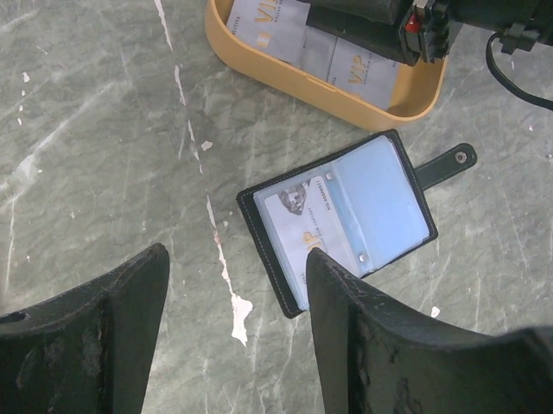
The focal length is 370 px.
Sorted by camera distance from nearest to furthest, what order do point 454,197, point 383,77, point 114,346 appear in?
1. point 114,346
2. point 383,77
3. point 454,197

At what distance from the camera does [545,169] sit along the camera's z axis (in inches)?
15.64

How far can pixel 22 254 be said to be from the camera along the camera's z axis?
0.230m

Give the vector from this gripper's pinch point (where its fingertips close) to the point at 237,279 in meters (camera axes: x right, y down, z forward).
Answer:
(-0.014, 0.036, 0.129)

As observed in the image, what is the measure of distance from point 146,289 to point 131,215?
0.155m

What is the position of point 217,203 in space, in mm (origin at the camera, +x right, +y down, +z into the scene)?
(-45, -3, 277)

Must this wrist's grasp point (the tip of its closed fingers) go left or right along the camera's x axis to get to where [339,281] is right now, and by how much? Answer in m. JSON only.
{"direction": "right", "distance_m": 0.033}

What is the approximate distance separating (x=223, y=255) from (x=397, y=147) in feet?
0.581

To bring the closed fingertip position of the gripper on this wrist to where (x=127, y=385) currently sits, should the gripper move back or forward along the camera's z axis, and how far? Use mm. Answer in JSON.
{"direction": "back", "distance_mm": 51}

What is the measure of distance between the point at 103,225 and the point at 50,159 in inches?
2.20

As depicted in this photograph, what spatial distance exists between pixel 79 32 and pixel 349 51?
0.208m

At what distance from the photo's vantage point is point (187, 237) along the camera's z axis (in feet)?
0.878

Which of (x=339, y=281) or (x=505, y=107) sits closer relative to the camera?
(x=339, y=281)

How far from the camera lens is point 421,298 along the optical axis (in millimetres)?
333

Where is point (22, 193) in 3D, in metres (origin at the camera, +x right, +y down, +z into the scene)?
(-0.167, -0.009, 0.233)

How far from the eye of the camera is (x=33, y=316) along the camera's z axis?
7.4cm

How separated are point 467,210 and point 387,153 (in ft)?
0.342

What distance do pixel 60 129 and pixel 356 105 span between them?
21.1 cm

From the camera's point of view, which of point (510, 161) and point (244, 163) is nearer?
point (244, 163)

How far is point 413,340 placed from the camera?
59mm

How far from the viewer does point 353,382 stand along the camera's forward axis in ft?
0.265

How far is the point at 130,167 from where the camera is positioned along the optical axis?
0.258 meters

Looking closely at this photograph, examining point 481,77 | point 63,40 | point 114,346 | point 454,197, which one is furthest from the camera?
point 481,77

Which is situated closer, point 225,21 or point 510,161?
point 225,21

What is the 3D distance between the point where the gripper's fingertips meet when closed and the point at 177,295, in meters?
0.134

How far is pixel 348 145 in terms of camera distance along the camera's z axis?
1.050 ft

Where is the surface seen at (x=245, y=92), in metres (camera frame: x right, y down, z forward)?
(-0.024, -0.090, 0.292)
